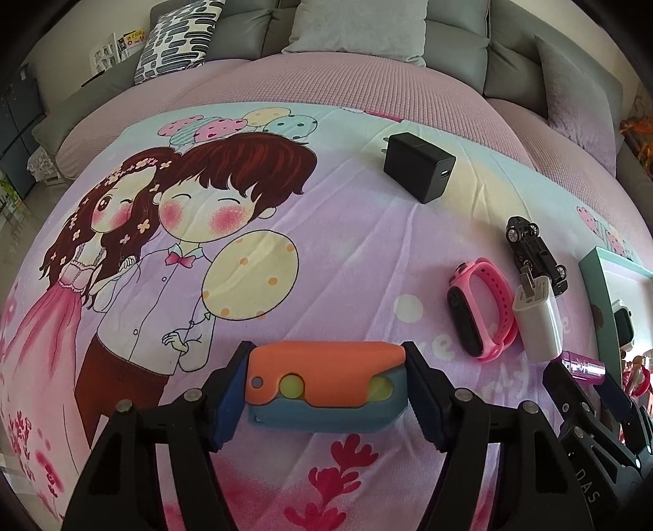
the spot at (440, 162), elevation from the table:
1.5 inches.
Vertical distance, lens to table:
5.2 inches.
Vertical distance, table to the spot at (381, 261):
0.0 inches.
